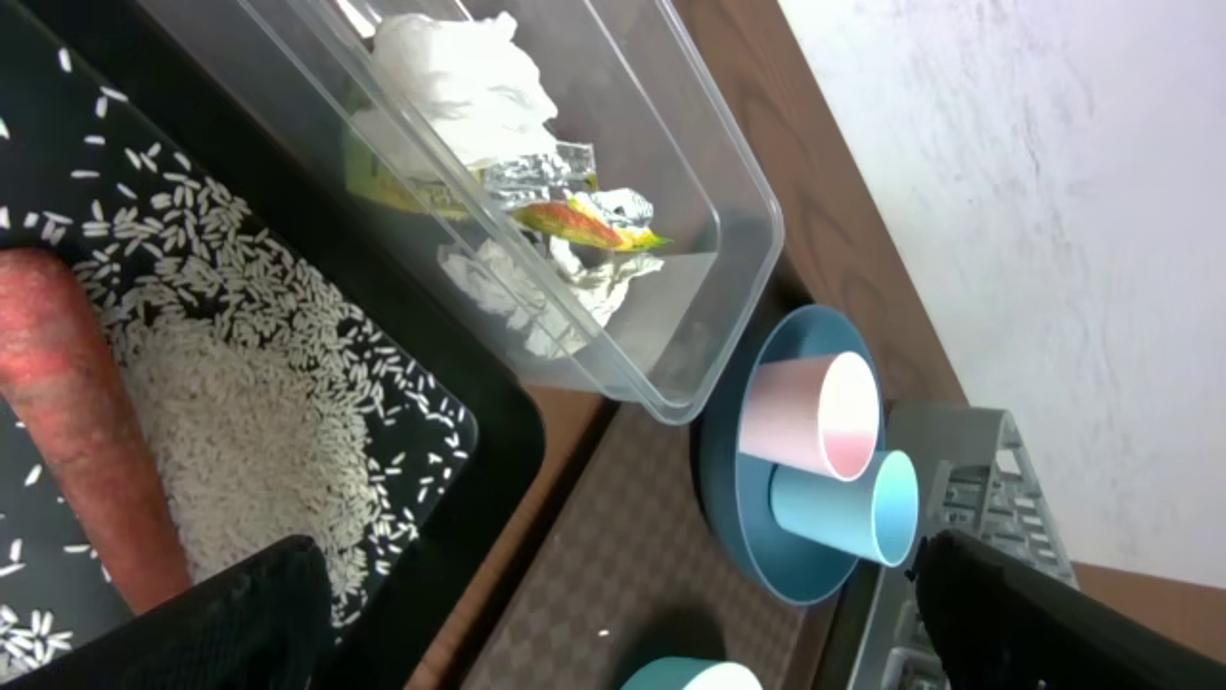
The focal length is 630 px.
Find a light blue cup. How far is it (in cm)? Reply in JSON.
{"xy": [857, 516], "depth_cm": 39.7}
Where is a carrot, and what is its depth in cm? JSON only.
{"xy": [62, 384], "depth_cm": 17.4}
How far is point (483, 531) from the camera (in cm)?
26.9
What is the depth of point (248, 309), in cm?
23.0
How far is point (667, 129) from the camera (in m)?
0.30
